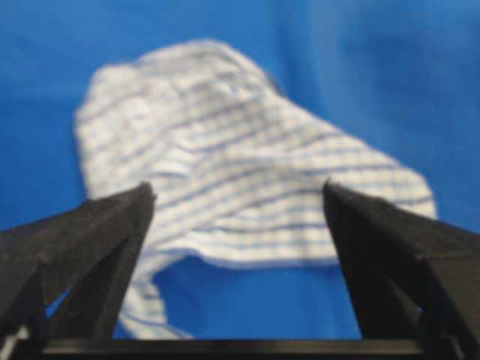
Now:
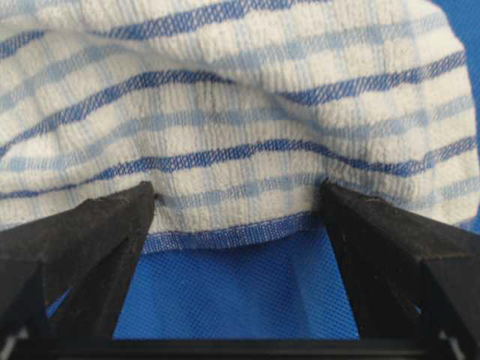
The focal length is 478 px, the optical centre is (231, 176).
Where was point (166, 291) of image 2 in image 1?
[292, 289]
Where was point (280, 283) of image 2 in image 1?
[344, 292]
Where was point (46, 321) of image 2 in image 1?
on the gripper
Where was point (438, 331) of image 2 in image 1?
on the gripper
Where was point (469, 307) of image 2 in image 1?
on the gripper
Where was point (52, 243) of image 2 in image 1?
on the gripper
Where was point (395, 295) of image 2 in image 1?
on the gripper
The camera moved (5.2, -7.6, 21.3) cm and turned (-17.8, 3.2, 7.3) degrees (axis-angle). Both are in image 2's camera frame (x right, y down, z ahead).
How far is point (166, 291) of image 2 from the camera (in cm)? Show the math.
Same point in image 1: (292, 289)
Lens distortion: small
Without the rotation = (292, 289) rotated by (17.8, -3.2, -7.3) degrees = (268, 132)
Shift in y = 132 - 291 = -159 px
Pixels from centre = 132 - 176 = -44 px
Depth = (focal length * move down - pixels from centre * move ahead) / shift = (478 * (-7.6) - (-44) * 21.3) / (-159) = (-3632.8 - (-937.2)) / (-159) = -2695.6 / (-159) = 17.0 cm
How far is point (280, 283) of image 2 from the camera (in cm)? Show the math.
Same point in image 1: (344, 292)
Lens distortion: small
Without the rotation = (344, 292) rotated by (17.8, -3.2, -7.3) degrees = (318, 128)
Shift in y = 128 - 283 = -155 px
Pixels from centre = 128 - 176 = -48 px
Depth = (focal length * move down - pixels from centre * move ahead) / shift = (478 * (-7.6) - (-48) * 21.3) / (-155) = (-3632.8 - (-1022.4)) / (-155) = -2610.4 / (-155) = 16.8 cm
